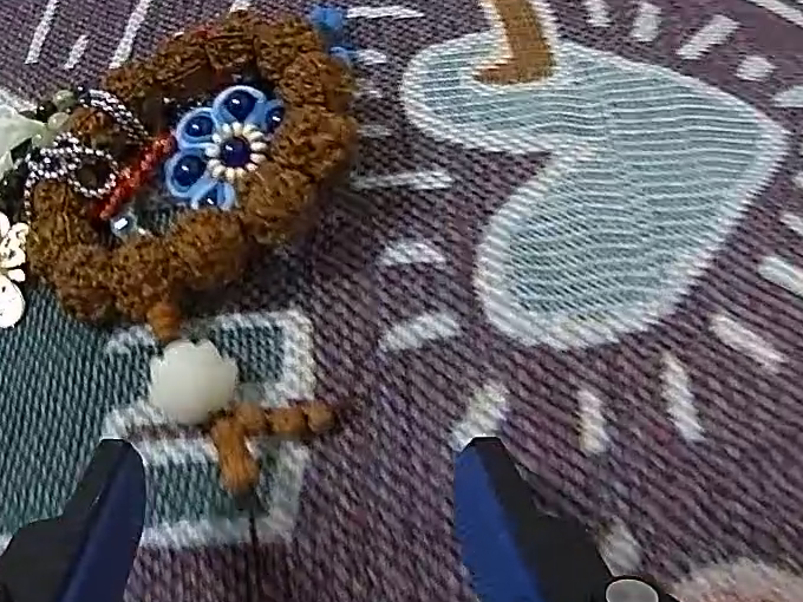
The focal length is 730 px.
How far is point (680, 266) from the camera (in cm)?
15.7
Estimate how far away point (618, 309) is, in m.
0.155
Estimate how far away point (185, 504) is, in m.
0.148
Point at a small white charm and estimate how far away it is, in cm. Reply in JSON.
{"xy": [195, 379], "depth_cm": 15.2}
